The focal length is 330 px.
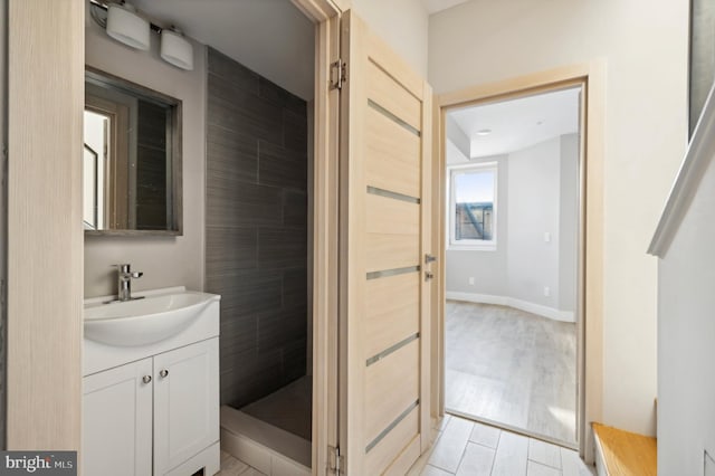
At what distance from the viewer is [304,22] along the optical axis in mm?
1804

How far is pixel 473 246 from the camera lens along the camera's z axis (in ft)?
19.1

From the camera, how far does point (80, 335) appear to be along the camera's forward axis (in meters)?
0.59

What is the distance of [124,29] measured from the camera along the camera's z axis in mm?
1531

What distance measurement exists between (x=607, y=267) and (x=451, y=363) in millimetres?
1728

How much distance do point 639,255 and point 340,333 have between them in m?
1.54

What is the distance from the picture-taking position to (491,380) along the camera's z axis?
2672 millimetres

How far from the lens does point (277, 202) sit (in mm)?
2492

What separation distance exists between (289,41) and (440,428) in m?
2.52

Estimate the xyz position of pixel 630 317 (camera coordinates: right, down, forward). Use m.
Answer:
(1.38, 0.40, 1.65)

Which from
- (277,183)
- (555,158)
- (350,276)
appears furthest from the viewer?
(555,158)

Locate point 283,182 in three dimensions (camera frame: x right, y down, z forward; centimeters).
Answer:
(-58, -43, 254)

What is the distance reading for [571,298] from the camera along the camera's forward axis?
14.9ft

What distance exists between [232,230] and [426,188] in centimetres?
127

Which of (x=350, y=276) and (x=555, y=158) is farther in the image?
(x=555, y=158)

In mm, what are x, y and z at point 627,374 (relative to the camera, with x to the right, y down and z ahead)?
(1359, 689, 1650)

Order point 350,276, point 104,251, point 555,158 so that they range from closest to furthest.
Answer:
point 350,276
point 104,251
point 555,158

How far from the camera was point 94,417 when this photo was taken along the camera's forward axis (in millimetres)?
1200

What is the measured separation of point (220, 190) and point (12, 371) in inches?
66.7

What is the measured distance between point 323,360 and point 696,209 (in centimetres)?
121

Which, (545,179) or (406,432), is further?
(545,179)

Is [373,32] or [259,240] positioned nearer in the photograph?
[373,32]

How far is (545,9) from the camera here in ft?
6.01
